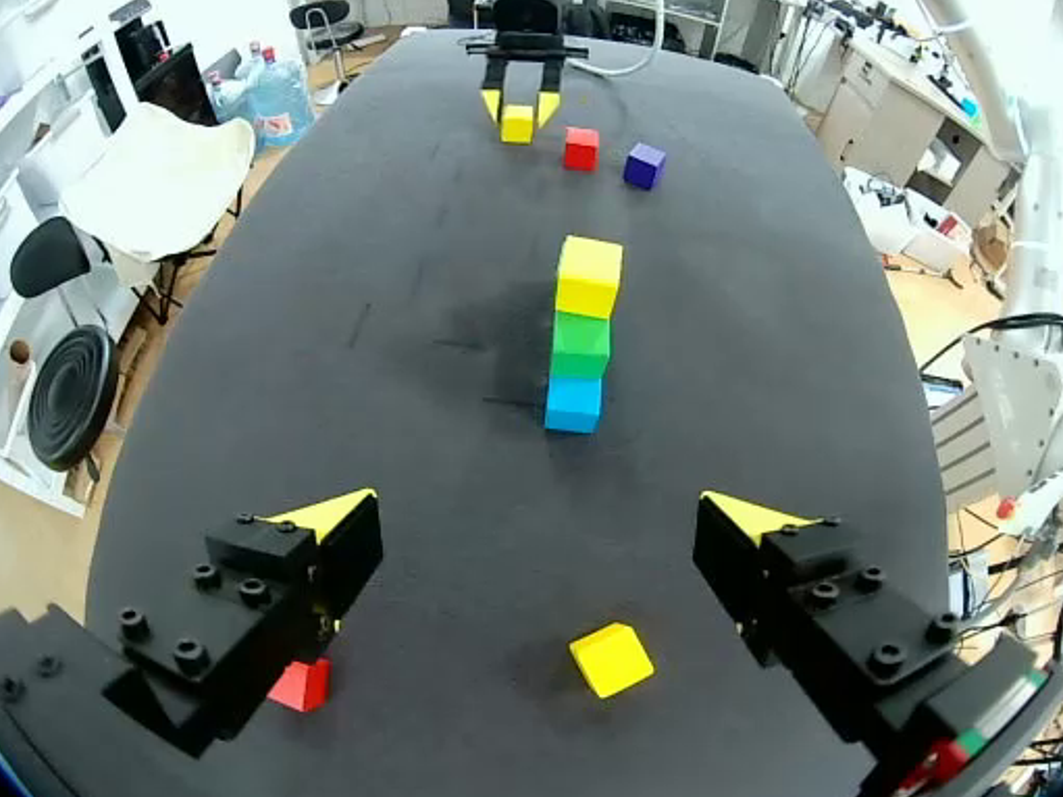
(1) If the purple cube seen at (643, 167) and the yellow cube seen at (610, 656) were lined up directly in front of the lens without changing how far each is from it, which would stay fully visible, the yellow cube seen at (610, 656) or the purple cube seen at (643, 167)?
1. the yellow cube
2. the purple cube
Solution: 1
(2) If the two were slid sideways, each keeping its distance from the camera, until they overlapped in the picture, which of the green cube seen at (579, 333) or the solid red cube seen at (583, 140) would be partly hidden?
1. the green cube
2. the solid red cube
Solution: 2
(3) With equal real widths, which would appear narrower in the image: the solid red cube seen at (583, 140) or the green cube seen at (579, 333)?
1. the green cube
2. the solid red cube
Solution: 2
